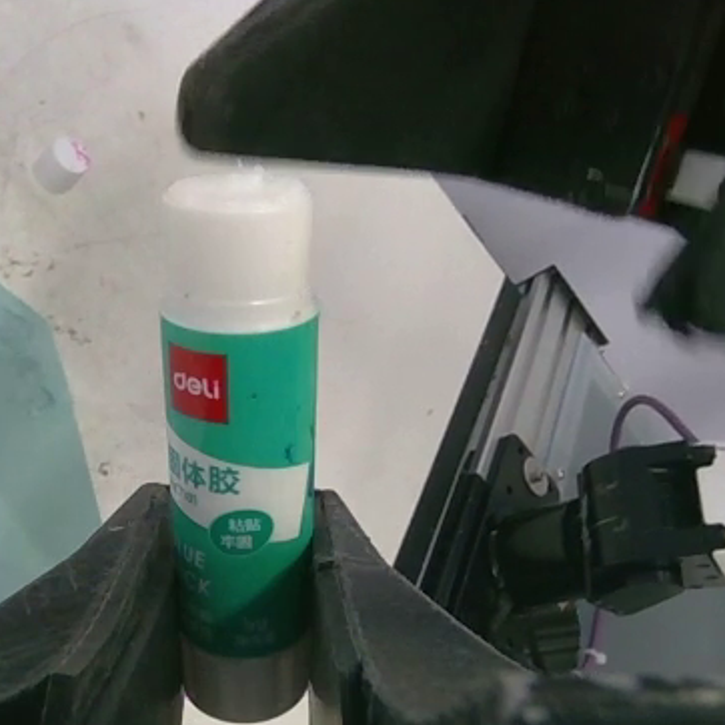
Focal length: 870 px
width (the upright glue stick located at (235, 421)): 18 mm
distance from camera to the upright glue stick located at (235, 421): 102 mm
